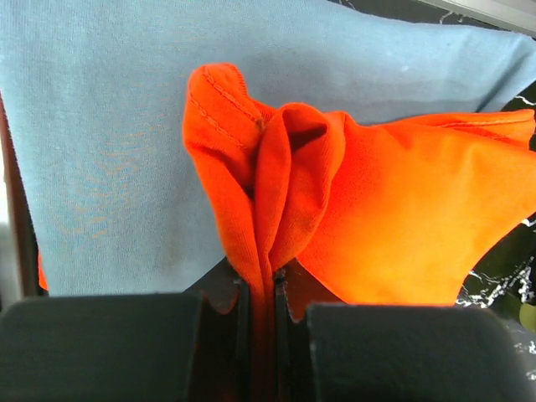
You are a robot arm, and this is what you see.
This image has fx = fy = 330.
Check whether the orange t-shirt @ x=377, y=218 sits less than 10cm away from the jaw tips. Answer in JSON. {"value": true}
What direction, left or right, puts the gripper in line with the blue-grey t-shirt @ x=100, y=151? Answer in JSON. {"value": "left"}
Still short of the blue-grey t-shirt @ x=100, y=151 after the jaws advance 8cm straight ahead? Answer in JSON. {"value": false}
